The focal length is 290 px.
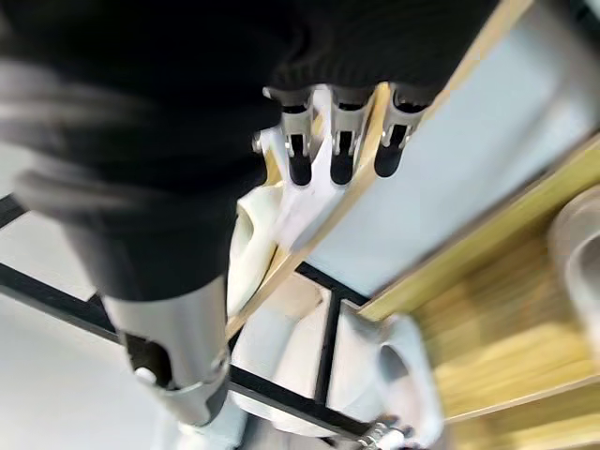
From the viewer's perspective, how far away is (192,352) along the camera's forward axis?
85 mm

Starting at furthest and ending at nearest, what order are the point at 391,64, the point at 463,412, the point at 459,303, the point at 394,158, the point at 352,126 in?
the point at 459,303 → the point at 463,412 → the point at 394,158 → the point at 352,126 → the point at 391,64

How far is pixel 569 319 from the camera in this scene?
380 mm

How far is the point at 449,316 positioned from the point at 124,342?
22.59 inches

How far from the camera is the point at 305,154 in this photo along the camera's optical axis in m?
0.180

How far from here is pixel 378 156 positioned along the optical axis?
0.174 metres

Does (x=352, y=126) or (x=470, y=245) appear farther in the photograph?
(x=470, y=245)

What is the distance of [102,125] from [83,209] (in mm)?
14

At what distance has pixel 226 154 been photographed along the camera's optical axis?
6.0 cm

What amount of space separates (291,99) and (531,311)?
0.493 m

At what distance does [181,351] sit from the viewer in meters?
0.082

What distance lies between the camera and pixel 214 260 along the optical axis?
0.068 meters

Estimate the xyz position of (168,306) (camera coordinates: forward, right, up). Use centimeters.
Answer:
(6.8, -2.8, -1.5)

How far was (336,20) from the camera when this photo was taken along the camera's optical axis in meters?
0.053

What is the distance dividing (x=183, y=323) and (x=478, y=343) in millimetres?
537

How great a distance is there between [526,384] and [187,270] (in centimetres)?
49.8

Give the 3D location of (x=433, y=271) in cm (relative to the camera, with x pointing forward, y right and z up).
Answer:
(51.5, 25.7, -5.5)

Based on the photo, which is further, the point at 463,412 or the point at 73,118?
the point at 463,412

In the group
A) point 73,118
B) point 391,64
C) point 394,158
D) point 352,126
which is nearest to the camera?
point 73,118

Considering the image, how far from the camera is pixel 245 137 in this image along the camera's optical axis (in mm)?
64

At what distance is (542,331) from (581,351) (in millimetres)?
53

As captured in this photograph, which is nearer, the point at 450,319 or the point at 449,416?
the point at 449,416

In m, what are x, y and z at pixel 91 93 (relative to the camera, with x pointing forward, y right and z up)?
(0.041, -0.028, 0.021)
